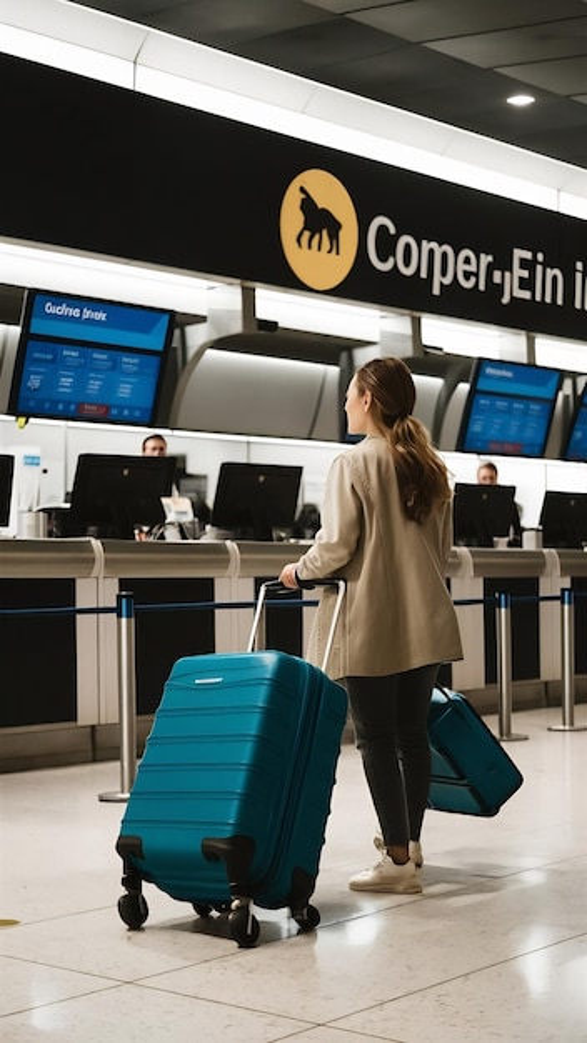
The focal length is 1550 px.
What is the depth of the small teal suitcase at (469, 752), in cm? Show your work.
Endpoints: (460, 694), (461, 815)
Physical size ~ 35.9 cm
Apparent size = sqrt((461 - 460)**2 + (815 - 694)**2) = 121 px
Depth = focal length * physical size / apparent size = 1550 * 35.9 / 121 = 459.9 cm
